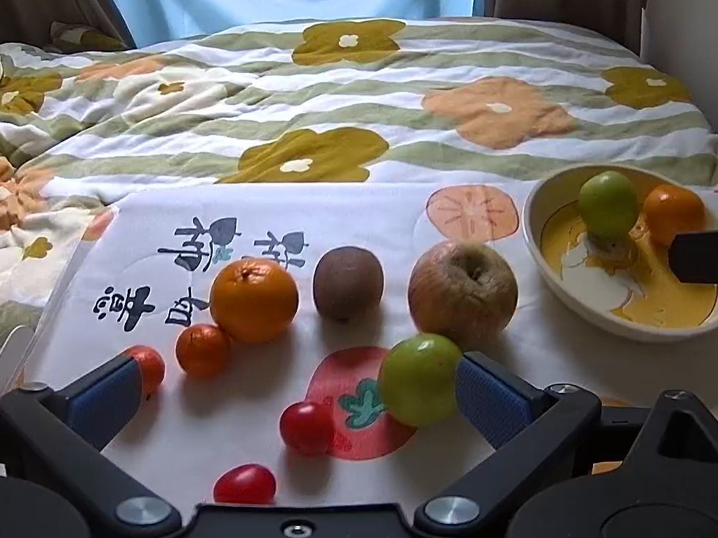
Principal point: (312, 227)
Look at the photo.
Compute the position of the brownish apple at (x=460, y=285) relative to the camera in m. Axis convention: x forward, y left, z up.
(0.295, -0.095, -0.026)
